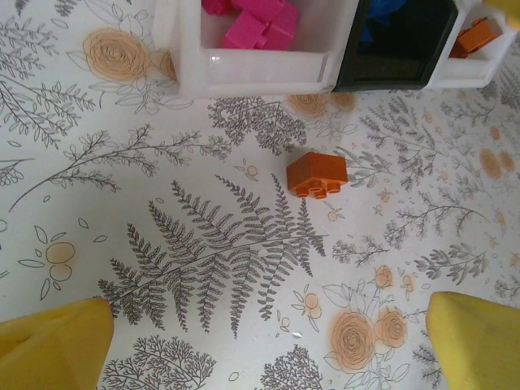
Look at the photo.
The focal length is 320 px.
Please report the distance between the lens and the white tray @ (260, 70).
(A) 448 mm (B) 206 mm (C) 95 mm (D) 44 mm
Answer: (B) 206 mm
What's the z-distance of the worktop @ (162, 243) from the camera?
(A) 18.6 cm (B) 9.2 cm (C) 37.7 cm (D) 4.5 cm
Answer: (A) 18.6 cm
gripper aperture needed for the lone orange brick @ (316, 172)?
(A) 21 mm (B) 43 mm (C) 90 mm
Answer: (B) 43 mm
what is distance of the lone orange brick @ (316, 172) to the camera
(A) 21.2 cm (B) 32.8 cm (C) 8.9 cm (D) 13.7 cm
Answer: (A) 21.2 cm
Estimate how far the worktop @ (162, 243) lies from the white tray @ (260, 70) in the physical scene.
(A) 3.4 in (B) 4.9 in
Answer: (B) 4.9 in
